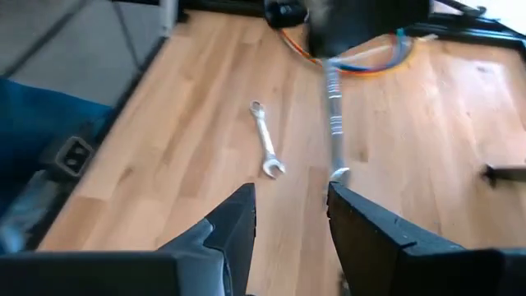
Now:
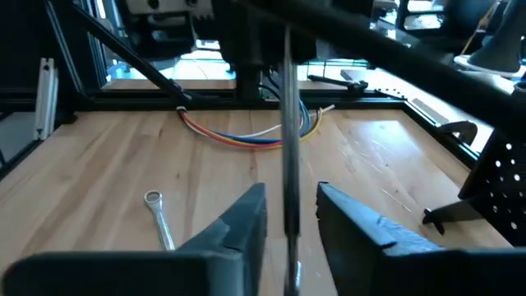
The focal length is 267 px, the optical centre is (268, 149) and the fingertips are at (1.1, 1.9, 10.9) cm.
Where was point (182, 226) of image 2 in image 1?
[277, 135]
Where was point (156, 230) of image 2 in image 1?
[258, 134]
